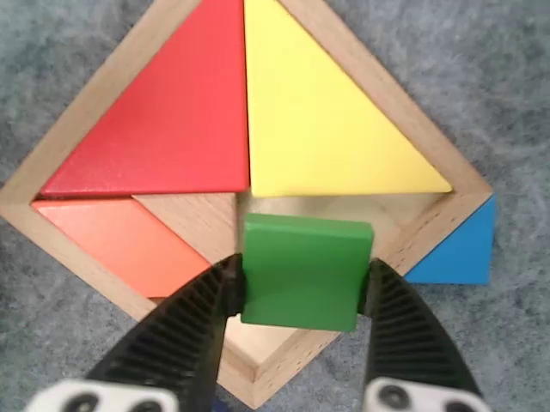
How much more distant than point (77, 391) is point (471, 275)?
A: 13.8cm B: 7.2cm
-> B
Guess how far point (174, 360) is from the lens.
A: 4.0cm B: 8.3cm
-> B
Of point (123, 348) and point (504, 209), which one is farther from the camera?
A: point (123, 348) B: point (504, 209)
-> B
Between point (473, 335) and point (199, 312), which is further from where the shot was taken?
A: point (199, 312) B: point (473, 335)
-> B
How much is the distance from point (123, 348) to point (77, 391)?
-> 1.3cm
